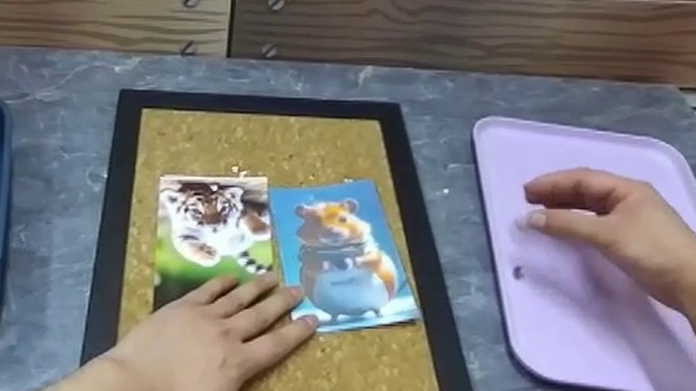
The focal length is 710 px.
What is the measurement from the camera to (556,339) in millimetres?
641

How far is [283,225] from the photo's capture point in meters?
0.644

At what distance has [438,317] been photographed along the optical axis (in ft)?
2.017

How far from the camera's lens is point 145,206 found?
623 mm

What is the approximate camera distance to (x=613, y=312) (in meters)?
0.672

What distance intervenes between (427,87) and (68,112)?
15.95 inches

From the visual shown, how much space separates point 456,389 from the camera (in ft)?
1.877

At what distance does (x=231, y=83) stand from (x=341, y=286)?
0.282 metres

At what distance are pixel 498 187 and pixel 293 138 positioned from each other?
8.09 inches

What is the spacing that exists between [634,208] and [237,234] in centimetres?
32.2

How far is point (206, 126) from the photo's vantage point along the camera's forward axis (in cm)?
70.6

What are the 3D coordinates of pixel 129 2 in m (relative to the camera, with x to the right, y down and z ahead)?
(-0.235, -0.210, 0.733)

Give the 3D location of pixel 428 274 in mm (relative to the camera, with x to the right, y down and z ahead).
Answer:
(67, 68, 640)

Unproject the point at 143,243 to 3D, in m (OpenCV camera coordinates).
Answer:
(-0.176, 0.042, 0.596)

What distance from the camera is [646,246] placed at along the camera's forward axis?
0.590m

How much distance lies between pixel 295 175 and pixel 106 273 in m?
0.211

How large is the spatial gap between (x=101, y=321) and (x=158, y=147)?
20.0 centimetres

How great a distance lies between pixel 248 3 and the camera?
76.2 centimetres
